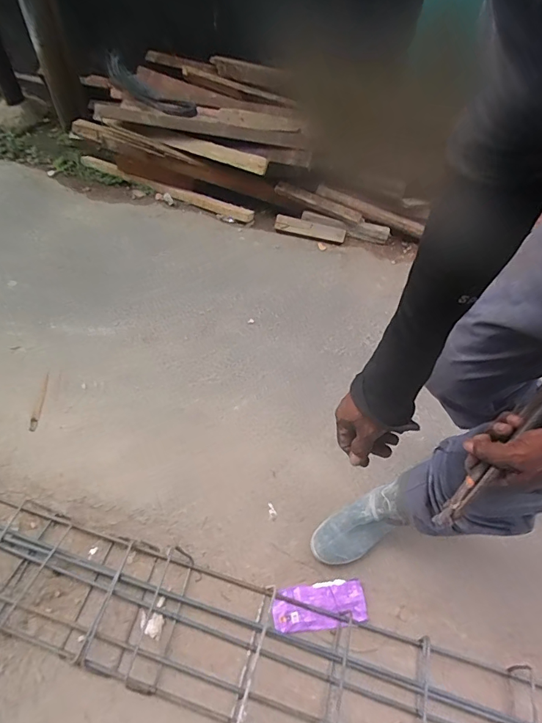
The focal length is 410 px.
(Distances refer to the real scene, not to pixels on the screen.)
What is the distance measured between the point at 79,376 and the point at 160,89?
3.773 ft

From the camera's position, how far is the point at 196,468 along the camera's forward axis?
105.2 centimetres

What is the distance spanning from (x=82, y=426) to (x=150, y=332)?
33.8 cm

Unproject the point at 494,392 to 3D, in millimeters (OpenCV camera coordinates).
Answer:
(349, 46, 664)

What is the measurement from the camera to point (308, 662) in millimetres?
857

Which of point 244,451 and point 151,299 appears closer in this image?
point 244,451

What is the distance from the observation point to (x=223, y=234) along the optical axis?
1.52 metres

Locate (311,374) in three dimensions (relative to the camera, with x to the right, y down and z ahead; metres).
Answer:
(0.118, 0.037, 1.215)

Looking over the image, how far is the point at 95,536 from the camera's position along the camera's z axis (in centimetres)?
96.1

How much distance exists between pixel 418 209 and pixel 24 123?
1801 millimetres

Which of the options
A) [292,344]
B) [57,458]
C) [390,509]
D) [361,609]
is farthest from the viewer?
[292,344]

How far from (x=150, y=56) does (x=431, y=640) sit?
203.9cm

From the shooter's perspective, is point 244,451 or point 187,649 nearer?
point 187,649

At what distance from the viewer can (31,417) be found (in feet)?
3.55

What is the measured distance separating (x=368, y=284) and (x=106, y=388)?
0.91m

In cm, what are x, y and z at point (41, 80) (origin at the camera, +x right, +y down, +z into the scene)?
(-110.9, -135.8, 189.5)

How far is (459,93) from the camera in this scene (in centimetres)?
136.2

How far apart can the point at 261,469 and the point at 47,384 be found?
636 millimetres

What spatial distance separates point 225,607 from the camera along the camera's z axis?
0.90 m

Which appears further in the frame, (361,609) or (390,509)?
(361,609)

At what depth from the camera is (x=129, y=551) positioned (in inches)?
36.67

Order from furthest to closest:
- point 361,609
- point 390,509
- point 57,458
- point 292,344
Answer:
point 292,344
point 57,458
point 361,609
point 390,509

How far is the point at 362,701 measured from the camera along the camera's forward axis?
82.4 cm
